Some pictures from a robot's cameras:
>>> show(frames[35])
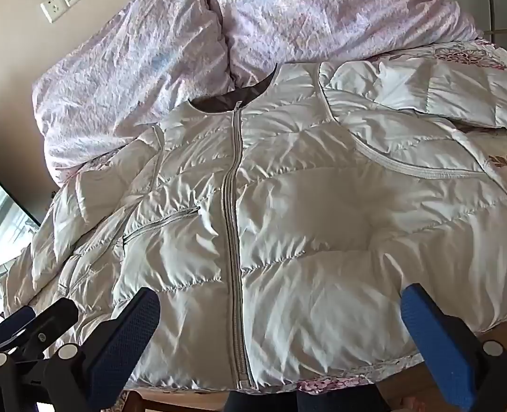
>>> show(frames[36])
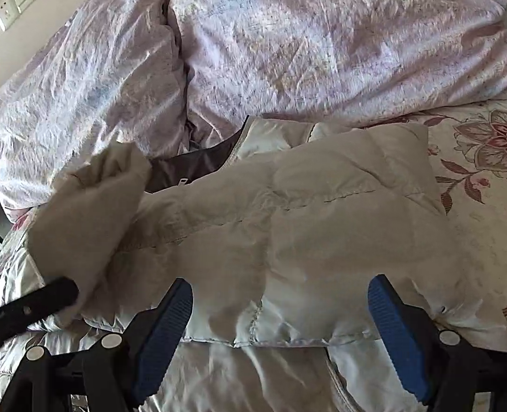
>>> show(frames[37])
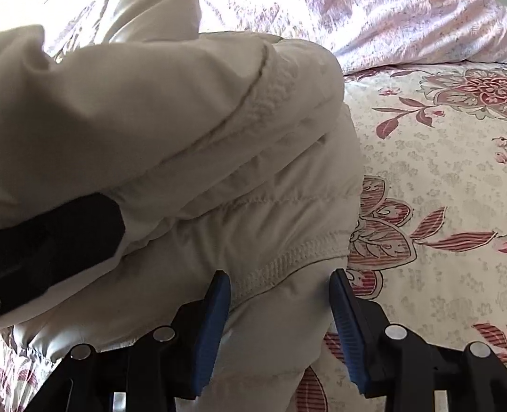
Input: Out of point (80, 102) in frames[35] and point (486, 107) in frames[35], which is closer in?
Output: point (486, 107) in frames[35]
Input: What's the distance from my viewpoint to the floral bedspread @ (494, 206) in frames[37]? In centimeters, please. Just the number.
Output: 14.2
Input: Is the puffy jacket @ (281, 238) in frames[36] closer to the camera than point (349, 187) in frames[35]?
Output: yep
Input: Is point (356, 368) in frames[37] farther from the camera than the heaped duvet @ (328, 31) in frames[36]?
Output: nope
